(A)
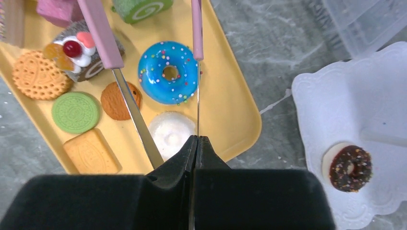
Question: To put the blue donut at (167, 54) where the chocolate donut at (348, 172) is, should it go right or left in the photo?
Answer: right

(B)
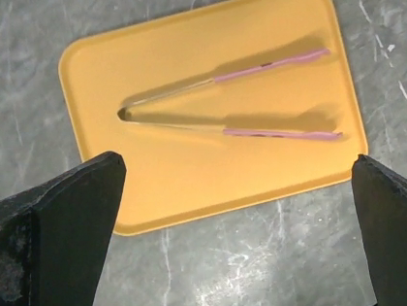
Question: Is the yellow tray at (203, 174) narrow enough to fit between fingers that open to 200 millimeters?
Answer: no

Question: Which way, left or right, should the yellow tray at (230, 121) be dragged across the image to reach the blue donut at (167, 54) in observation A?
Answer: left

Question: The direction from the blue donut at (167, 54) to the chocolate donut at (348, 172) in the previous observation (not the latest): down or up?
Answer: down

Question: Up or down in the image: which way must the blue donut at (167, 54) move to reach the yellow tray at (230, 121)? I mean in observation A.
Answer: down

